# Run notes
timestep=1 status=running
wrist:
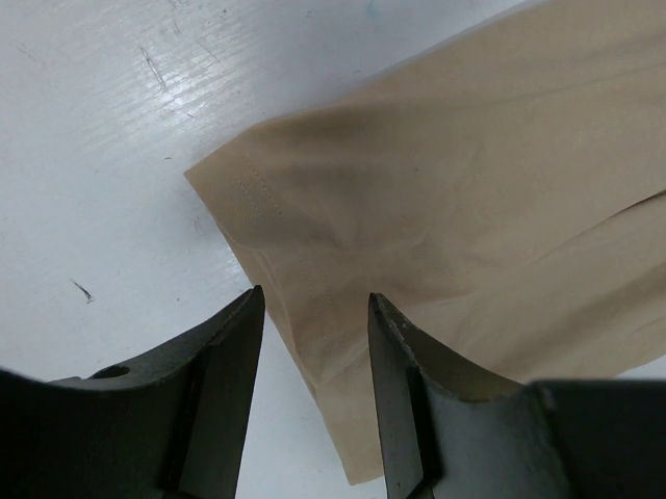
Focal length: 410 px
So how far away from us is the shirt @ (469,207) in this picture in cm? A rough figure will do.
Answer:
20 cm
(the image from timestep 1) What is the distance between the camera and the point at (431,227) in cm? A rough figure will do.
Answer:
20 cm
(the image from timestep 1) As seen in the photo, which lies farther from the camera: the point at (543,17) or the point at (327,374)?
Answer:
the point at (327,374)
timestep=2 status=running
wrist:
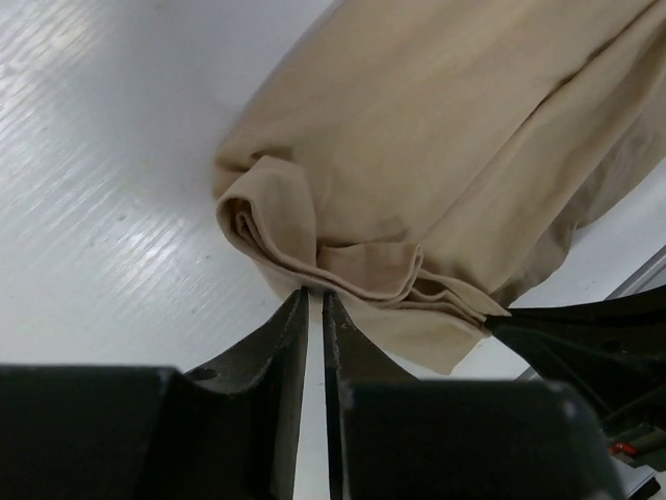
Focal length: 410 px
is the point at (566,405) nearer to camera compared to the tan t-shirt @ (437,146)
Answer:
yes
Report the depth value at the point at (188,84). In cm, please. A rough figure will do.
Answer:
15 cm
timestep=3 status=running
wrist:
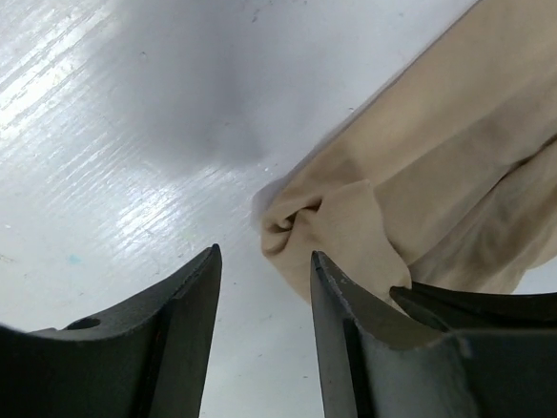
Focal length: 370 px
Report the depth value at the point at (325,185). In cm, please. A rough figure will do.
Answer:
21 cm
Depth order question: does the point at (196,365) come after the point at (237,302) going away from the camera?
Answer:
no
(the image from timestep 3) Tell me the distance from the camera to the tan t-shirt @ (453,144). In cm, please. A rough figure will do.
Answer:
22 cm
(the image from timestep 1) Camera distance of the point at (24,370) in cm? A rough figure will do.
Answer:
20 cm
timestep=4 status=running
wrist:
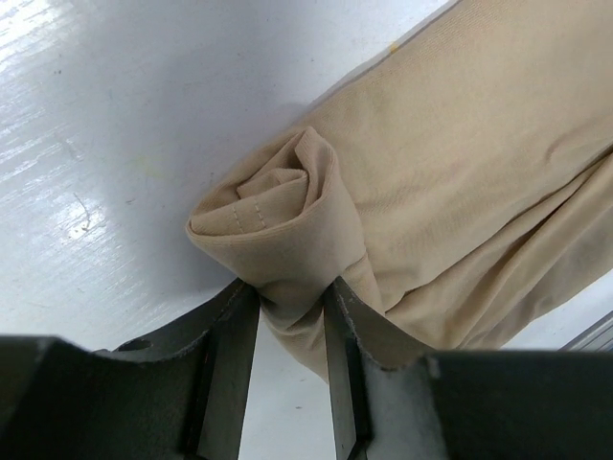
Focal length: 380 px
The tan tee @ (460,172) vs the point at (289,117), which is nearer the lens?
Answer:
the point at (289,117)
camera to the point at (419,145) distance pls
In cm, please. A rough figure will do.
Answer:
15 cm
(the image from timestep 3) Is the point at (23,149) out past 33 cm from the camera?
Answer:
no
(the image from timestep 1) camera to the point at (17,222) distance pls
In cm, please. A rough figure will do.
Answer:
17 cm
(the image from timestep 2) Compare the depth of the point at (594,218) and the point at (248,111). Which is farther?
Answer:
the point at (594,218)
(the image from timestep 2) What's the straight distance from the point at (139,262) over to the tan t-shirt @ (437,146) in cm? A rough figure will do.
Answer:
15 cm
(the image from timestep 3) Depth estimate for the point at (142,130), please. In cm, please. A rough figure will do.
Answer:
17 cm
